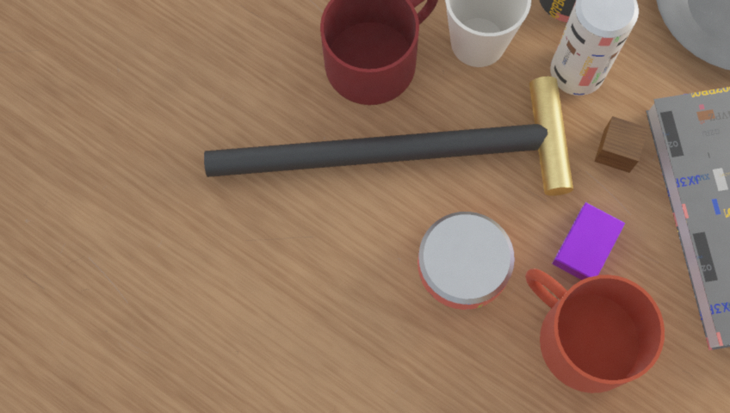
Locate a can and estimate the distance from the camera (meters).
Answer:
[465, 260], 0.866 meters

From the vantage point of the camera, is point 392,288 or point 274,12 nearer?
point 392,288

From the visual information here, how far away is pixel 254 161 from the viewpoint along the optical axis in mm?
906

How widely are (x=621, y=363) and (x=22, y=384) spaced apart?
0.54 meters

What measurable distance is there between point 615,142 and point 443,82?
0.573 feet

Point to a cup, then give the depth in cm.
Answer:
(484, 21), 96.6 cm

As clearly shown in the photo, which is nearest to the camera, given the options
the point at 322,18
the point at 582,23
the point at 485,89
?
the point at 582,23

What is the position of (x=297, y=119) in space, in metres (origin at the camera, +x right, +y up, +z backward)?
(-0.065, 0.084, -0.944)

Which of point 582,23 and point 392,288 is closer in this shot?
point 582,23

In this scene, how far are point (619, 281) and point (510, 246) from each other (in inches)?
3.98

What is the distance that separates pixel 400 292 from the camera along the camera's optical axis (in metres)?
0.90

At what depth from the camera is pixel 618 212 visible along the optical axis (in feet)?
3.00

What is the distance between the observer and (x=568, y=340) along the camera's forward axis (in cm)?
87.6

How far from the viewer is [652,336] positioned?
0.83m

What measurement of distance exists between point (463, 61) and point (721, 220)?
0.927 ft

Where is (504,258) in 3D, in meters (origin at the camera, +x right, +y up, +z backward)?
(0.123, -0.046, -0.866)

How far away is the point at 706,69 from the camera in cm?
95.3

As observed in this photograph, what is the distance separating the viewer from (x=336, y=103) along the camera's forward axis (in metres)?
0.95

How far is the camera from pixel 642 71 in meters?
0.95
